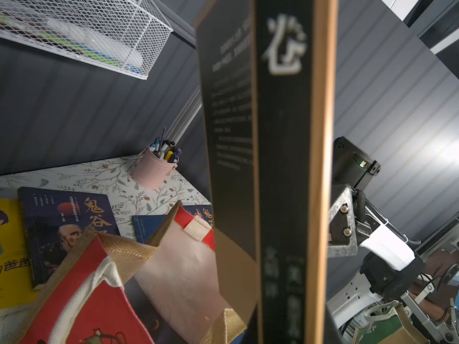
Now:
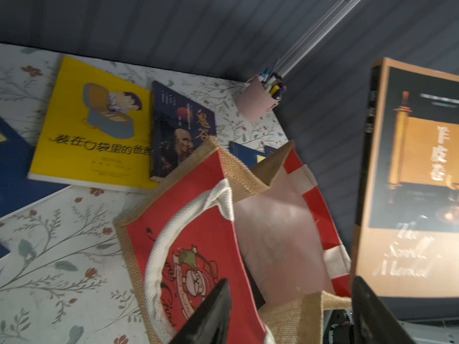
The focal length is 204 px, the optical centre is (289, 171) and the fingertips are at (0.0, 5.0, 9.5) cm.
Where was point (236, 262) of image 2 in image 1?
[133, 319]
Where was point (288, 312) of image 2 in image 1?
[204, 341]
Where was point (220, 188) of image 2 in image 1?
[104, 265]
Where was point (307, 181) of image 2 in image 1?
[202, 227]
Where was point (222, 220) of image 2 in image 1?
[112, 290]
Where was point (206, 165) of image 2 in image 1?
[88, 252]
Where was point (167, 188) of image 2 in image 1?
[52, 289]
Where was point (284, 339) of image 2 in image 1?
out of view
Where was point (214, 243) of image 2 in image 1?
[112, 314]
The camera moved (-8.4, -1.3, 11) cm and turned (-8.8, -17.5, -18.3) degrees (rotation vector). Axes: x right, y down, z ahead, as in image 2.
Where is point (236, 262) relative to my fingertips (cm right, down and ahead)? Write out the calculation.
Same point in image 1: (133, 319)
Lens distortion: small, but non-square pixels can throw off triangulation
Depth by eye ~ 18.9 cm
Right of the camera ~ -4.9 cm
Down from the camera ~ 8.0 cm
From the fingertips = (right, down, depth) - fingertips = (-4.9, 8.0, 18.9) - (0.0, 5.0, 9.5) = (-4.9, 3.0, 9.4) cm
If I closed now, would that point be between the fingertips? no
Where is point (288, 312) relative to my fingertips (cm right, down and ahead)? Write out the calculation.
Same point in image 1: (204, 341)
Lens distortion: small
Without the rotation = (204, 341) rotated by (8.8, 17.5, 18.3) degrees = (240, 262)
Disparity in y = 262 - 312 = -50 px
Pixels from centre = 262 - 171 = 91 px
Depth = (focal length * move down - pixels from centre * move ahead) / disparity = (204 * (-1.3) - 91 * 11) / (-50) = (-265.2 - 1001) / (-50) = -1266.2 / (-50) = 25.3 cm
Right of the camera ~ 0.0 cm
Down from the camera ~ 16.4 cm
From the fingertips = (right, down, depth) - fingertips = (0.0, 16.4, 25.3) - (0.0, 5.0, 9.5) = (0.0, 11.4, 15.8) cm
If I closed now, would that point be between the fingertips? no
